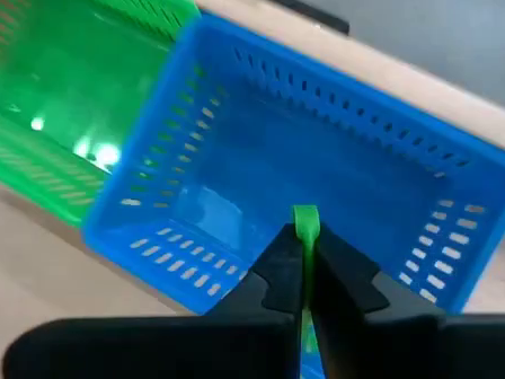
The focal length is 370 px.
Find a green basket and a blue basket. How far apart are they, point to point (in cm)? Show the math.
Green basket: at (53, 142), depth ≈ 22.4 cm
Blue basket: at (245, 214), depth ≈ 20.5 cm
Gap across the image ≈ 12.7 cm
Depth gap = 22.4 − 20.5 = 1.9 cm
Distance = √(gap across the image² + depth gap²) = √(12.7² + 1.9²) = 12.8 cm
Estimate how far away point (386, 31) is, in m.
1.051
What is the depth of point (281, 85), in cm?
18.1
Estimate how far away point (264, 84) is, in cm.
19.1
